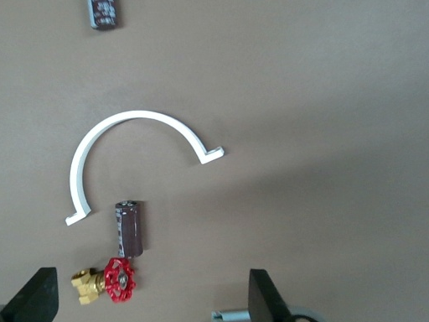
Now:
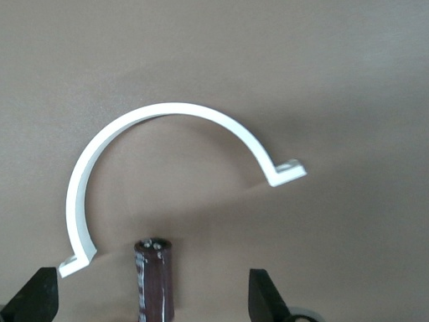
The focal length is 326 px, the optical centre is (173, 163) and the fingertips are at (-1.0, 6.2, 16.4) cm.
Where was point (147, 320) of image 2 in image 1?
[124, 253]
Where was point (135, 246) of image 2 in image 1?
[115, 205]
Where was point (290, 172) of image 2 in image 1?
[213, 154]
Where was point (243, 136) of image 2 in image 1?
[184, 132]
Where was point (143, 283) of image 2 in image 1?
[121, 228]
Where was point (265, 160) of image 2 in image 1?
[198, 147]
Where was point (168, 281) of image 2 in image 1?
[138, 228]
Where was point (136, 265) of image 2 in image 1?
[116, 217]
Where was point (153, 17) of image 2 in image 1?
[126, 53]
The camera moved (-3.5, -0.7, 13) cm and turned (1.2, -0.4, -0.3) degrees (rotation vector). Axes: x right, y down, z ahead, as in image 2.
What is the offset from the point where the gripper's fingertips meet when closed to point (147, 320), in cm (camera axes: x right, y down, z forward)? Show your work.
In image 1: (124, 253)
Lens distortion: small
Corrected for the turn = (124, 253) rotated by (-1.2, 0.4, 0.3) degrees = (126, 260)
Parallax in y = 260 − 320 = -60 px
Pixels from centre = 260 − 163 = 97 px
Depth = (focal length × move down − pixels from centre × move ahead) / parallax = (326 × (-0.7) − 97 × 13) / (-60) = (-228.2 − 1261) / (-60) = -1489.2 / (-60) = 24.8 cm
Right of the camera = (x − centre x) × depth / focal length = (147 − 173) × 24.8 / 326 = -2.0 cm
Down from the camera = (y − centre y) × depth / focal length = (320 − 163) × 24.8 / 326 = 11.9 cm
From the fingertips = (right, down, depth) − fingertips = (-2.0, 11.9, 24.8) − (-1.0, 6.2, 16.4) = (-1.0, 5.7, 8.4) cm
Would closing now pinch that exact spot? no
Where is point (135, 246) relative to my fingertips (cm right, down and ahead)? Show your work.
In image 1: (115, 205)
Lens distortion: small
Corrected for the turn = (115, 205) rotated by (-1.2, 0.4, 0.3) degrees = (117, 212)
Parallax in y = 212 − 246 = -34 px
Pixels from centre = 212 − 163 = 49 px
Depth = (focal length × move down − pixels from centre × move ahead) / parallax = (326 × (-0.7) − 49 × 13) / (-34) = (-228.2 − 637) / (-34) = -865.2 / (-34) = 25.4 cm
Right of the camera = (x − centre x) × depth / focal length = (135 − 173) × 25.4 / 326 = -3.0 cm
Down from the camera = (y − centre y) × depth / focal length = (246 − 163) × 25.4 / 326 = 6.5 cm
From the fingertips = (right, down, depth) − fingertips = (-3.0, 6.5, 25.4) − (-1.0, 6.2, 16.4) = (-2.0, 0.3, 9.0) cm
Would closing now pinch that exact spot? no
